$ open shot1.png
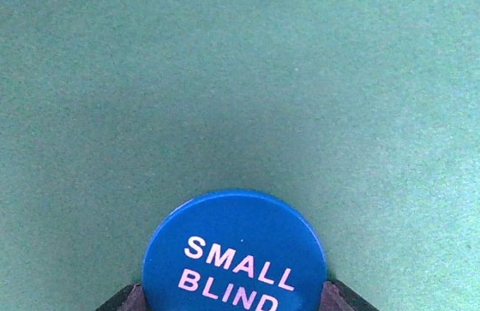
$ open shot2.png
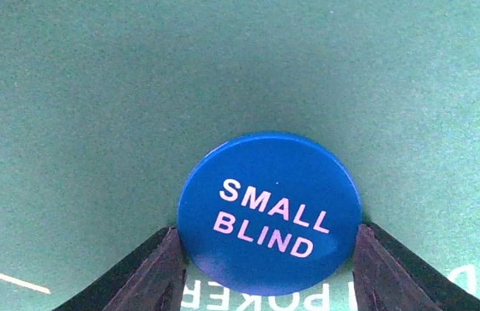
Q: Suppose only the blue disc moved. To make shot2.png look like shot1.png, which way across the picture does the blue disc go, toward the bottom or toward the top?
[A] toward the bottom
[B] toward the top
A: [A] toward the bottom
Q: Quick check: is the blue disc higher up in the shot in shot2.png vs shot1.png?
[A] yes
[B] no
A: [A] yes
